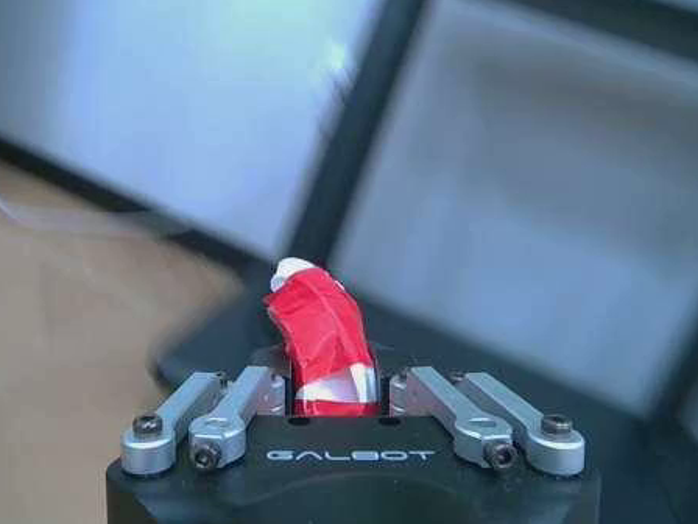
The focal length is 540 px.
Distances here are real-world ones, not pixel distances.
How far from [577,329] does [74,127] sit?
0.933m

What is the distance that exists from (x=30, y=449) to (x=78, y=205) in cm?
56.7

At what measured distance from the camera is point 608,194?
30.56 inches

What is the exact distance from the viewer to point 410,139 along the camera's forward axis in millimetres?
816

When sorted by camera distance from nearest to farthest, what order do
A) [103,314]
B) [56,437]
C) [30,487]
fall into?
[30,487]
[56,437]
[103,314]

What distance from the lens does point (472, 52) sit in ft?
2.504

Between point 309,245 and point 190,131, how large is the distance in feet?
1.380

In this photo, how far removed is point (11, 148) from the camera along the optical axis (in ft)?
3.299

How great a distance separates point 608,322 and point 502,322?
144mm

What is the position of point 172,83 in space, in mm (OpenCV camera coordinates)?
(-309, -312, 892)

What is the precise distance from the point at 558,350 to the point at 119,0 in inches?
36.42

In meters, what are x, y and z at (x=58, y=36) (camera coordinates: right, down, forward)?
(-0.543, -0.420, 0.922)

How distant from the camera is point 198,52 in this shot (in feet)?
2.837

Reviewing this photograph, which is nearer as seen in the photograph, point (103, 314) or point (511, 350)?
point (103, 314)

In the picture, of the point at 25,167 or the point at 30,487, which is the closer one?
the point at 30,487

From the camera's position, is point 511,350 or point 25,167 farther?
point 25,167

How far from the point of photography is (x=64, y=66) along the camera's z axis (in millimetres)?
936

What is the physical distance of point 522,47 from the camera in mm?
747

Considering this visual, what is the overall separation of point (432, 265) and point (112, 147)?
61.5 cm

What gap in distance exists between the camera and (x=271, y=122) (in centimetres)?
86.5

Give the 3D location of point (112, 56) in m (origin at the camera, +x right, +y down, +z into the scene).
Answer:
(-0.427, -0.370, 0.906)

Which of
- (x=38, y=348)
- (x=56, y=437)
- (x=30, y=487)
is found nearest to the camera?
(x=30, y=487)

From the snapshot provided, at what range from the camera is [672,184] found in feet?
2.469
